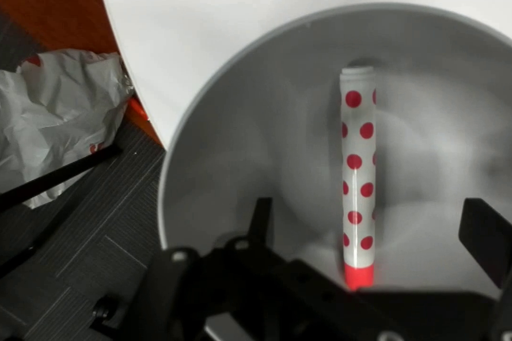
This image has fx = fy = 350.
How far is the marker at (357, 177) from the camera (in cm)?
19.1
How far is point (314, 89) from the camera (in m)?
0.17
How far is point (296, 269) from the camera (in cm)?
9.4
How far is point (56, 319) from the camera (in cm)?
117.5
